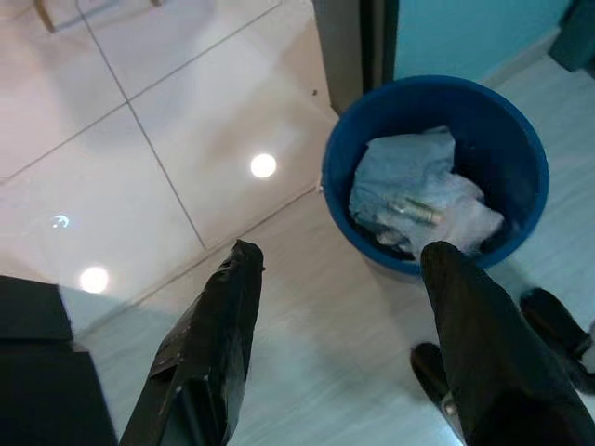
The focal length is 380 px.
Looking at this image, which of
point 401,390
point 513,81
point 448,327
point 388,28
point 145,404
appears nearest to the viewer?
point 145,404

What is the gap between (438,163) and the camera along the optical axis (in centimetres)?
63.6

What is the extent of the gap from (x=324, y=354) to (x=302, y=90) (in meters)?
0.599

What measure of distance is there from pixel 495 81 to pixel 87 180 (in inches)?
38.28

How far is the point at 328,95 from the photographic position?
2.932 feet

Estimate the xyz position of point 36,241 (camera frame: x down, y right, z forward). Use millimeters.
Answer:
(43, -632, 901)

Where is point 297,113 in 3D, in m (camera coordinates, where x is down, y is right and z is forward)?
(-0.257, -0.010, 0.892)

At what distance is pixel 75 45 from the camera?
1096mm

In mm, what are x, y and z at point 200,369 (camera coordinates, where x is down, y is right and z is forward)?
(24, -17, 62)

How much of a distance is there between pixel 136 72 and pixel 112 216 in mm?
411

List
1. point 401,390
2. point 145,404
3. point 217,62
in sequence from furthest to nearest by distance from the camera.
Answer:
point 217,62 > point 401,390 > point 145,404

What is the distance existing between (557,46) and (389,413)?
2.690ft

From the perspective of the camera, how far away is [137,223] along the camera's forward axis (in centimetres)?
87.2

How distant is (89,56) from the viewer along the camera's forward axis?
107.0 centimetres

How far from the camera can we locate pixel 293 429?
2.197ft

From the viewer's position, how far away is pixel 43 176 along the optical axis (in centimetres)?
95.9

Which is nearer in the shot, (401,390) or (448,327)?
(448,327)

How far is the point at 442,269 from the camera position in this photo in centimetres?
9.2

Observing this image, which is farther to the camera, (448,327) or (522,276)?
(522,276)

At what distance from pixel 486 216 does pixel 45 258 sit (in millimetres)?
936

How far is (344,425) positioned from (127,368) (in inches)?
17.52

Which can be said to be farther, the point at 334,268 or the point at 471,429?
the point at 334,268

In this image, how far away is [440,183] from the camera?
626 millimetres
